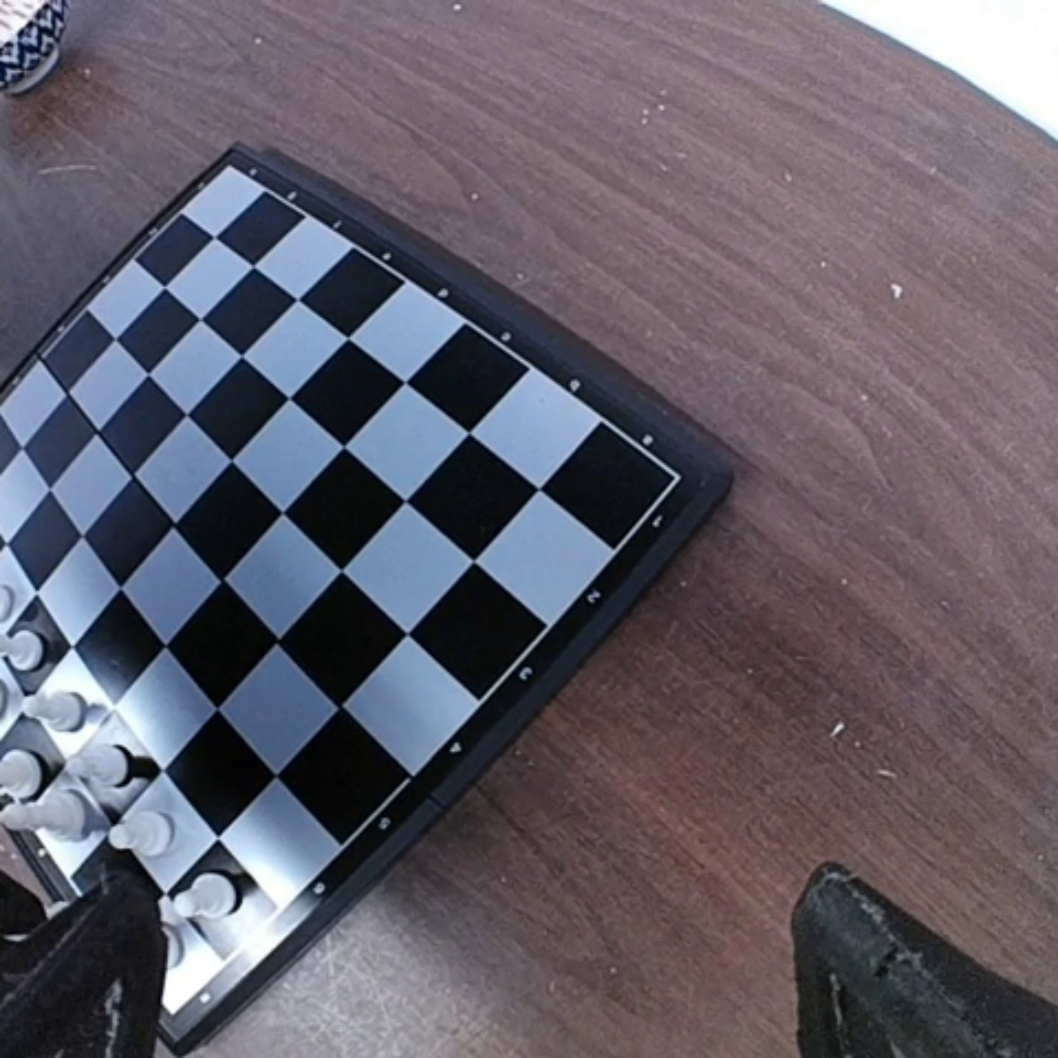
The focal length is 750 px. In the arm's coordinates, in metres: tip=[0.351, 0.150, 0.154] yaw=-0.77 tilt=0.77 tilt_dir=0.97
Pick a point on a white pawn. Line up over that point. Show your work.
White pawn: pixel (23, 649)
Where the gripper would land: (547, 840)
Offset right in the picture ≈ -0.197 m
Offset up in the picture ≈ 0.062 m
Picture right, in the arm's axes = (cos(yaw), sin(yaw)) = (cos(-0.77), sin(-0.77)) = (0.718, -0.696)
Picture up, in the arm's axes = (-sin(yaw), cos(yaw)) = (0.696, 0.718)
Move = offset right × picture right + offset up × picture up = -0.197 × (0.718, -0.696) + 0.062 × (0.696, 0.718) = (-0.098, 0.182) m
Goal = tip + move = (0.351, 0.150) + (-0.098, 0.182) = (0.253, 0.332) m
Distance to move = √((-0.098)² + 0.182²) = 0.207 m
Lined up to begin with (within 0.02 m)? 0.207 ≥ 0.02, so no
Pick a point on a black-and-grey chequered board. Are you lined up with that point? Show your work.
Black-and-grey chequered board: pixel (307, 512)
Where the gripper would land: (547, 840)
Offset right in the picture ≈ -0.077 m
Offset up in the picture ≈ 0.111 m
Picture right, in the arm's axes = (cos(yaw), sin(yaw)) = (cos(-0.77), sin(-0.77)) = (0.718, -0.696)
Picture up, in the arm's axes = (-sin(yaw), cos(yaw)) = (0.696, 0.718)
Move = offset right × picture right + offset up × picture up = -0.077 × (0.718, -0.696) + 0.111 × (0.696, 0.718) = (0.022, 0.133) m
Goal = tip + move = (0.351, 0.150) + (0.022, 0.133) = (0.373, 0.283) m
Distance to move = √(0.022² + 0.133²) = 0.135 m
Lined up (within 0.02 m)? 0.135 ≥ 0.02, so no
